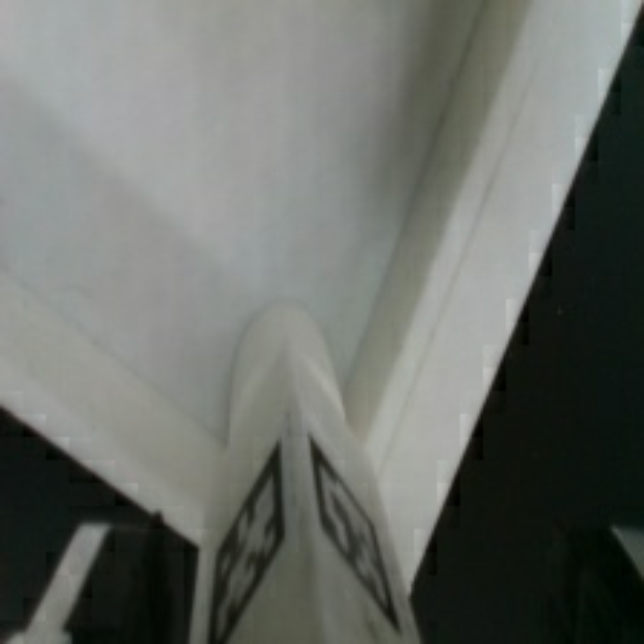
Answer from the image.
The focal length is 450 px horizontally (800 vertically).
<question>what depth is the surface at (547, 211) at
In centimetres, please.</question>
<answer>Its depth is about 12.6 centimetres.</answer>
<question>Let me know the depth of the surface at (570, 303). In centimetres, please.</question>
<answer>Roughly 16.5 centimetres.</answer>
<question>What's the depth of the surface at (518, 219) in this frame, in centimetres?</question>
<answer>It's 12.5 centimetres away.</answer>
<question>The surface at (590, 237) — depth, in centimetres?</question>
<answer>16.2 centimetres or so.</answer>
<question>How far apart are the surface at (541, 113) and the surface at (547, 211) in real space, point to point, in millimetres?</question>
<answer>It comes to 15 millimetres.</answer>
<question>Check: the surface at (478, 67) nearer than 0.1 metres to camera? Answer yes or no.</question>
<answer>No</answer>
